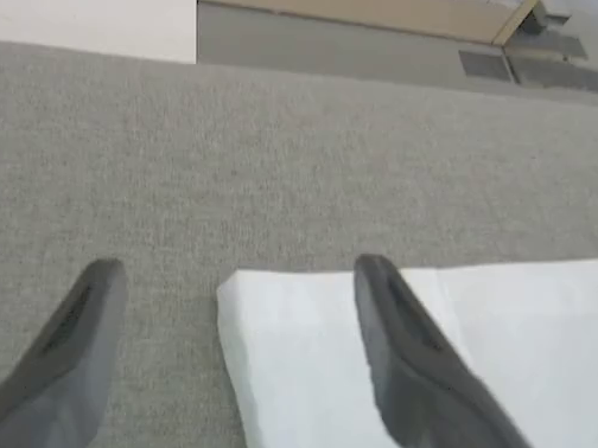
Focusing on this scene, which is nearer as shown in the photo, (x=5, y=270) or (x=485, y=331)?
(x=5, y=270)

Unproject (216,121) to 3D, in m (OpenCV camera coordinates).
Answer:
(-0.032, -0.039, 0.220)

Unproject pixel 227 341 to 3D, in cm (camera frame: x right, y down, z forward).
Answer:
(-2.1, 3.5, 17.2)

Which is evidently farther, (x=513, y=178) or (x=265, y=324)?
(x=513, y=178)

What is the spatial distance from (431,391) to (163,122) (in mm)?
159

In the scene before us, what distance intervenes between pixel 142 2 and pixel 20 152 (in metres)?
0.39

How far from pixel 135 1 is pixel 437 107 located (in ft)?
1.23

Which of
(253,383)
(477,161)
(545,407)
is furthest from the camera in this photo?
(477,161)

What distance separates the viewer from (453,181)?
0.23 meters

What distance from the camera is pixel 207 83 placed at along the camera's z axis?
23.1 cm

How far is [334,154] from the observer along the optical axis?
226mm

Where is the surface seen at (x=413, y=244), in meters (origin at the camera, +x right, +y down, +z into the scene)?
(0.039, 0.007, 0.212)

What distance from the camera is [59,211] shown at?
180 millimetres

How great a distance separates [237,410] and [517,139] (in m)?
0.17

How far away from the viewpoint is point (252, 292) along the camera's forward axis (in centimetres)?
17.8

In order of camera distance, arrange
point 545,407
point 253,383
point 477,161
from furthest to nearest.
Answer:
point 477,161
point 545,407
point 253,383

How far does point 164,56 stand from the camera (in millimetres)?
502

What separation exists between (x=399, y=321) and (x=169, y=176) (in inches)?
4.89

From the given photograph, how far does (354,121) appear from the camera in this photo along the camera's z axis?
240mm

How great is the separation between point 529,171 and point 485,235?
0.04 metres

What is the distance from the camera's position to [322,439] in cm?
16.3

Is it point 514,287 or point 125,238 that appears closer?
point 125,238

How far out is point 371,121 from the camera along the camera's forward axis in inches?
9.56
